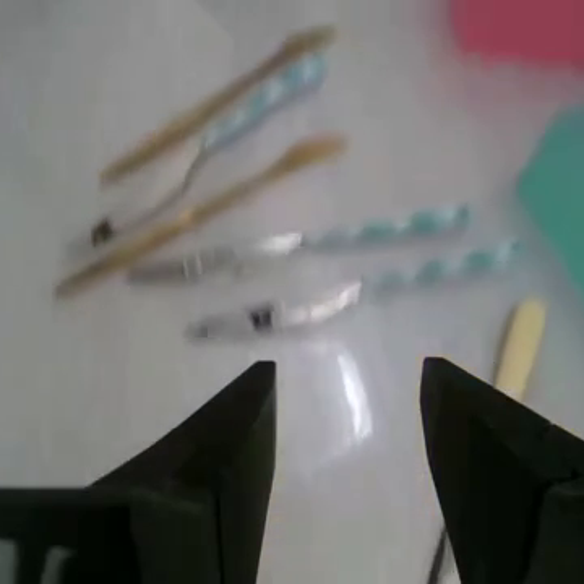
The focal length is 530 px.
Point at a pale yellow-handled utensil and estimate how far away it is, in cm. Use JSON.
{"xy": [312, 151], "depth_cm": 38.0}
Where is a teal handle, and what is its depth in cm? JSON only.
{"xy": [302, 75], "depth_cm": 39.9}
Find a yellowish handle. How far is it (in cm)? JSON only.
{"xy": [524, 333], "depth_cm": 35.2}
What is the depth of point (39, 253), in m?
0.329
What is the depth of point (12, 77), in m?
0.370
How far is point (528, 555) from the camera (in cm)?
6.4
